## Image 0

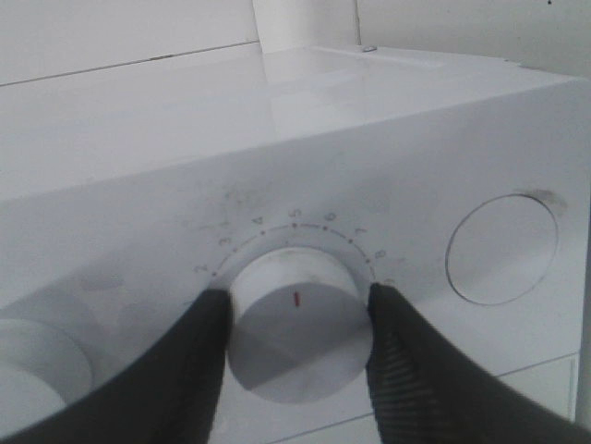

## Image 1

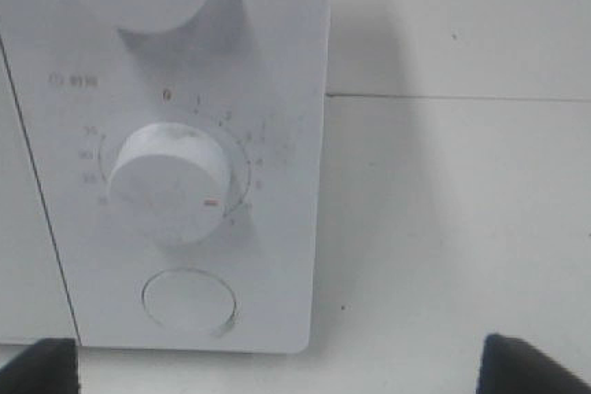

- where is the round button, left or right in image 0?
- right
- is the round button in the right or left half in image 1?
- left
